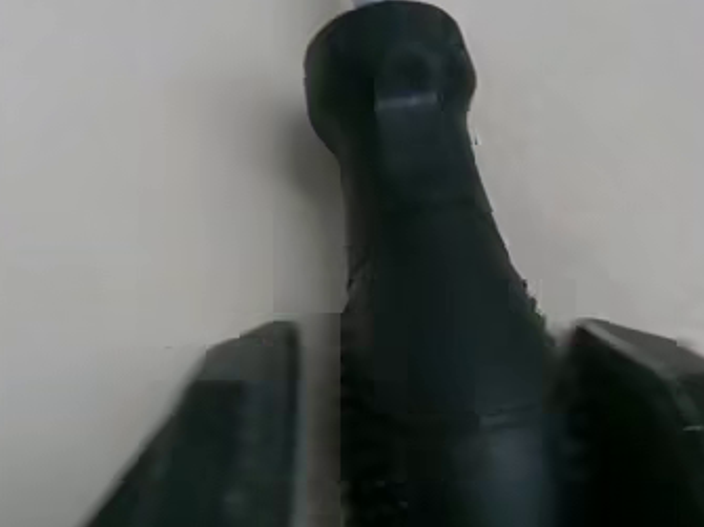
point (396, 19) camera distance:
99 millimetres
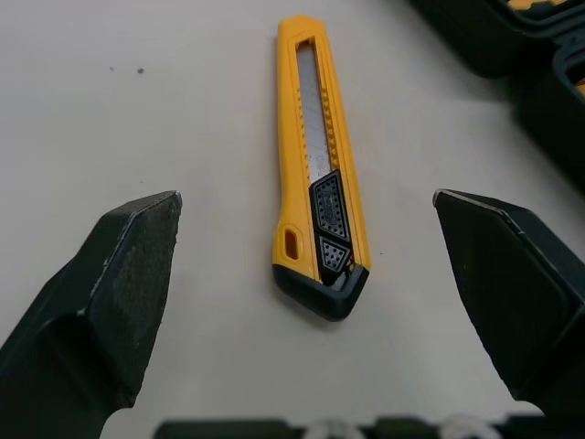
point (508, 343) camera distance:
69 millimetres
